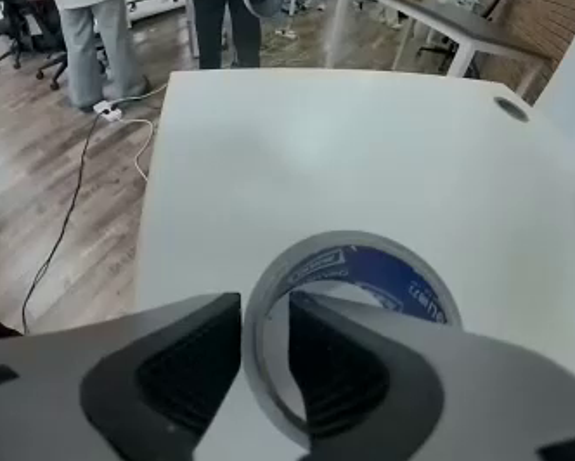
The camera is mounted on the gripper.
Measured from the camera, the blue inner label at column 373, row 267 is 13 cm away.
The range from the camera to the surface at column 445, row 71 is 232 cm.
Seen from the camera, the surface at column 494, row 30 lies at a depth of 92 cm.
The surface at column 343, row 49 is more remote from the camera than the surface at column 470, row 290 by 215 cm.
